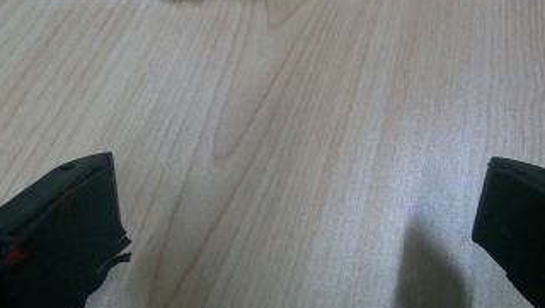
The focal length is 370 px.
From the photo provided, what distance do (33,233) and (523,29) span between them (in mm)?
174

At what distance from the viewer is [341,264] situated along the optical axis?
0.340 ft

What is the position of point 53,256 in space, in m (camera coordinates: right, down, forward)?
(-0.040, 0.019, 0.066)

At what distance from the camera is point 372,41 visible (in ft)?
0.464

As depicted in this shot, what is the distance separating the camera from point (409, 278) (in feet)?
0.337

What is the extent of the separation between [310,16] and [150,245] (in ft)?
0.340

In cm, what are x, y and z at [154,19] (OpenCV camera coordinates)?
(-4.6, -5.3, 14.4)

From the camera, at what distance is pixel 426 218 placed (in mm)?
111

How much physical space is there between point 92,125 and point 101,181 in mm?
50

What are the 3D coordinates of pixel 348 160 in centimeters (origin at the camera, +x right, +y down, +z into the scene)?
(2.4, 0.2, 11.8)

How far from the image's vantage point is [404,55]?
0.139 metres

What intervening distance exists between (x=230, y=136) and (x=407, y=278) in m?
0.067

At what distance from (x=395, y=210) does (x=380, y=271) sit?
0.019 m

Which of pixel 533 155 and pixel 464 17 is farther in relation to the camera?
pixel 464 17

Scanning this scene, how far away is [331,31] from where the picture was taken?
143 millimetres

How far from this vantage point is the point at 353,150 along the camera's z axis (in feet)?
0.394

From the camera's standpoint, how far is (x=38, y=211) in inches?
2.50

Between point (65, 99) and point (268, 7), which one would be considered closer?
point (65, 99)

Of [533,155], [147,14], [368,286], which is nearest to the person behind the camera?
[368,286]

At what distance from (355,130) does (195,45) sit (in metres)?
0.067

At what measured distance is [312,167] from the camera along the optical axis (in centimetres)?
11.7

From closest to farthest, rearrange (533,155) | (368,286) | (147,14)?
(368,286) → (533,155) → (147,14)

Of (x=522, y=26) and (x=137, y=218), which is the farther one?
(x=522, y=26)
